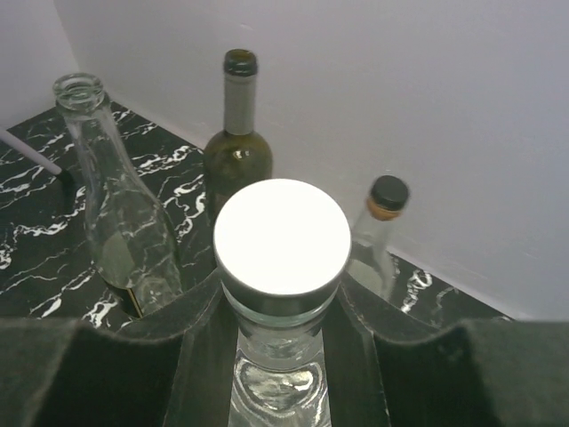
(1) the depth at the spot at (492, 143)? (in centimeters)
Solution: approximately 37.5 centimeters
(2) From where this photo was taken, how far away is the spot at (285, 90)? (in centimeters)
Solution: approximately 47.7 centimeters
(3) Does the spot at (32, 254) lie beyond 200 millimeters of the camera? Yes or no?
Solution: yes
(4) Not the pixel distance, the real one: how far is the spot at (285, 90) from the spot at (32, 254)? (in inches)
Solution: approximately 16.1 inches
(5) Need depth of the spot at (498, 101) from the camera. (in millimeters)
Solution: approximately 347 millimeters
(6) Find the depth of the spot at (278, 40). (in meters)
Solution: approximately 0.437 meters
